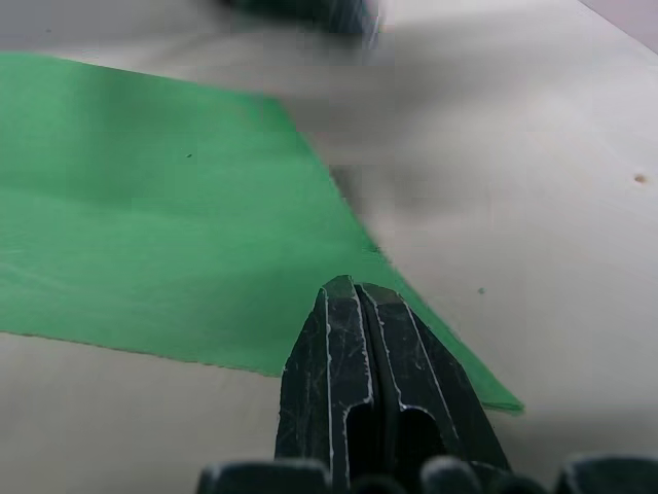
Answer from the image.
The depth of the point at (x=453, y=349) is 9.7 centimeters.
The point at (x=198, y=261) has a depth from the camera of 11.0 centimeters.
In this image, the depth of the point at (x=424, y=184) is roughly 12.7 centimeters.
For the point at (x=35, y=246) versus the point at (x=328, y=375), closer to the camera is the point at (x=328, y=375).
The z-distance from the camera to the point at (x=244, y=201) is 12.0 centimeters.
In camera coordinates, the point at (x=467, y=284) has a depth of 10.8 centimeters.
